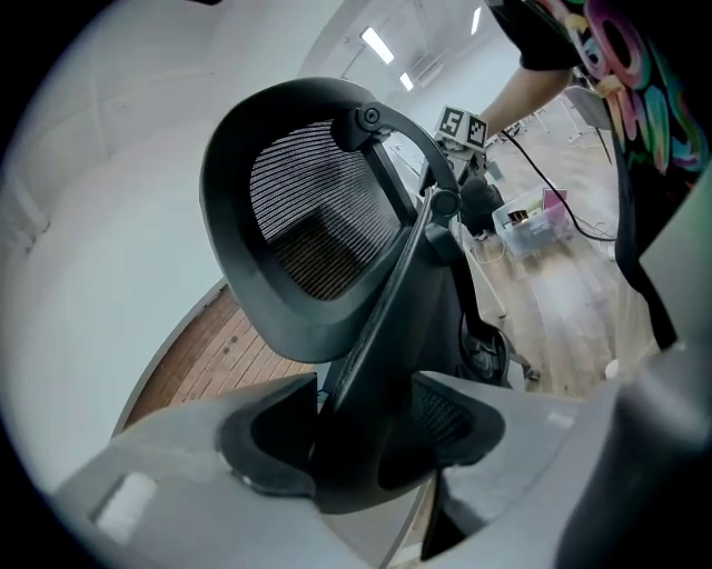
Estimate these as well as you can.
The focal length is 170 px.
Input: Need depth of point 279,361 from the camera. Answer in a sentence.
Output: Its depth is about 798 millimeters.
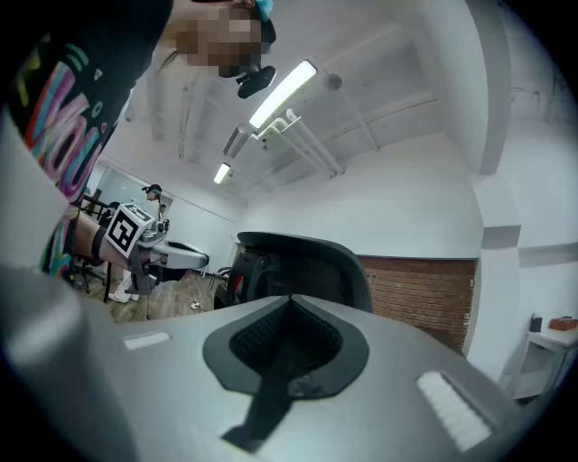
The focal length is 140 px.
Input: Need depth of point 196,142 from the camera. Answer in a sentence.
Output: Its depth is about 2713 millimeters.
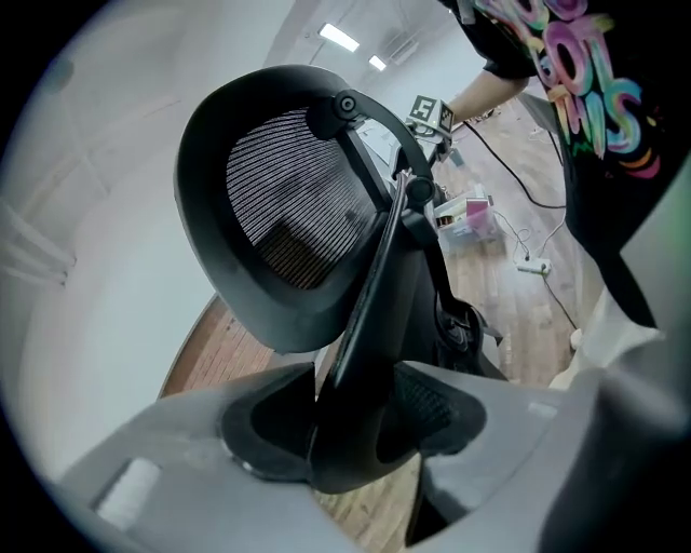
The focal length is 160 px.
Input: Need depth of point 449,275 from the camera. Answer in a sentence.
Output: Its depth is about 1233 millimeters.
